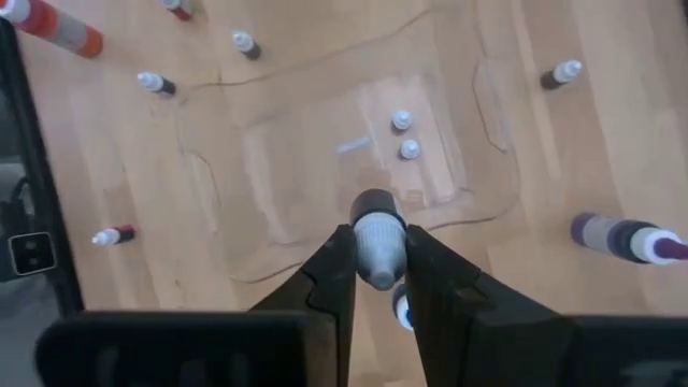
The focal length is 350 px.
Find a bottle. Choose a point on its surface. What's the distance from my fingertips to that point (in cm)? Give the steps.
Where the fingertips would meet: pixel (378, 253), depth ≈ 10.9 cm
Bottle: pixel (631, 240), depth ≈ 28.7 cm
Forward = object depth - fingertip depth = 28.7 - 10.9 = 17.8 cm
Right of the fingertips ≈ 22.8 cm
Down from the fingertips ≈ 2.0 cm
Distance = √(forward² + right² + down²) = √(17.8² + 22.8² + 2.0²) = 29.0 cm
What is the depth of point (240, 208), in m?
0.392
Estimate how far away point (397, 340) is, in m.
0.380
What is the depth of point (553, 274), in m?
0.365
